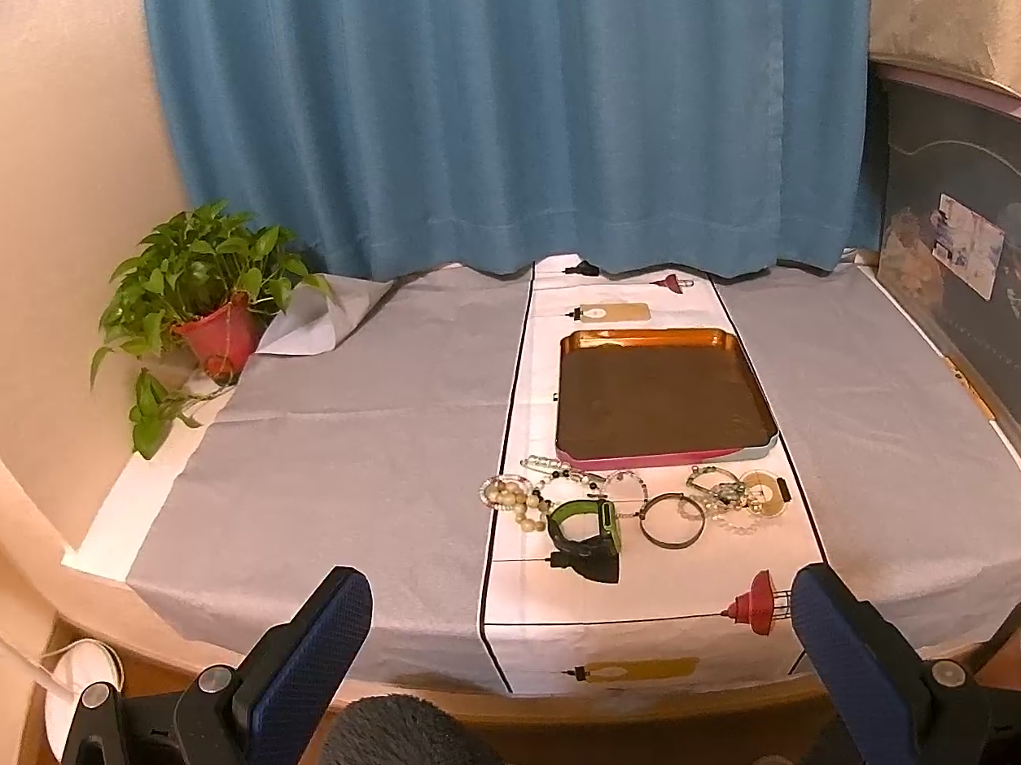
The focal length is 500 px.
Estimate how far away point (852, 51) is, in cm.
54.2
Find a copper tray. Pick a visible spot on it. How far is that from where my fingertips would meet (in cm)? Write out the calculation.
Where the fingertips would meet: at (578, 553), depth ≈ 13.1 cm
Copper tray: at (676, 395), depth ≈ 62.9 cm
Forward = object depth - fingertip depth = 62.9 - 13.1 = 49.8 cm
Right of the fingertips ≈ 12.3 cm
Down from the fingertips ≈ -7.0 cm
Straight-line distance = √(forward² + right² + down²) = √(49.8² + 12.3² + (-7.0)²) = 51.8 cm
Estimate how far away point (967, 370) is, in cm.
59.6
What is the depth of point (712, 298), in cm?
81.4
